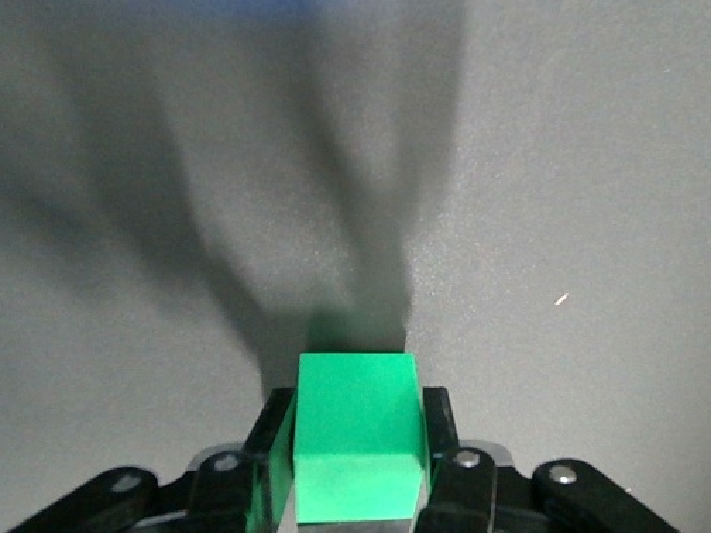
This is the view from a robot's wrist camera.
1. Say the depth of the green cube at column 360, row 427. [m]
That's 0.139 m.
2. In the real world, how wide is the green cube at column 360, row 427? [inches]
About 1.3 in across.
